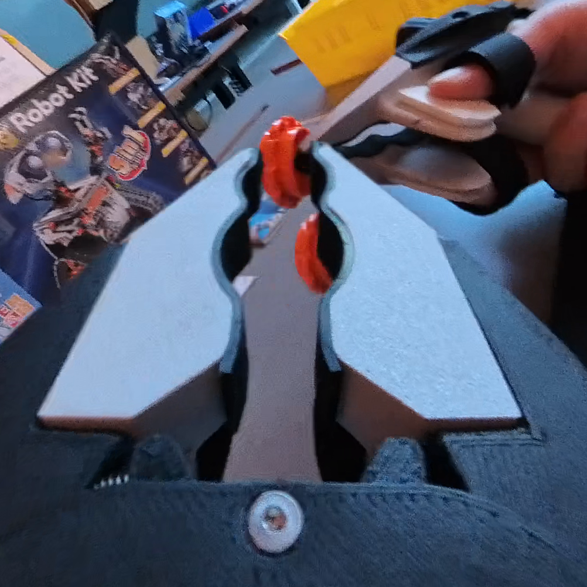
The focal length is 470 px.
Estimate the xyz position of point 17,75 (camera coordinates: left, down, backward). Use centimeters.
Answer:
(34.4, -27.3, -53.6)

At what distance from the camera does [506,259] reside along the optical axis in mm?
264

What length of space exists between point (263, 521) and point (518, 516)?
2.9 cm

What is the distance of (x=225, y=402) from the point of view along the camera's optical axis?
0.079 m

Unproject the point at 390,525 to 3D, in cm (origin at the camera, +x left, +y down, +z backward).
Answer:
(-1.0, 2.3, -5.7)

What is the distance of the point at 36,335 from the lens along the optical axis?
0.079 m

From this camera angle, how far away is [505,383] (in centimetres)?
7.3

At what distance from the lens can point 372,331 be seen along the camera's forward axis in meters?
0.079

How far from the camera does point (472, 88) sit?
0.180m

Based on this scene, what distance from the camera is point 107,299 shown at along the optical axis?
84 millimetres

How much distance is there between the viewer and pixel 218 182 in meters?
0.111
